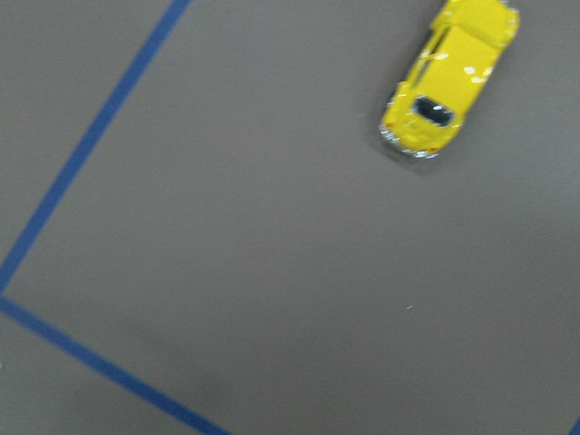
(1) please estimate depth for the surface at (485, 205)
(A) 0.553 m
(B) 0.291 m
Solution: (B) 0.291 m
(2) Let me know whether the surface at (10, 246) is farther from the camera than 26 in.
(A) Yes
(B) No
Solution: (B) No
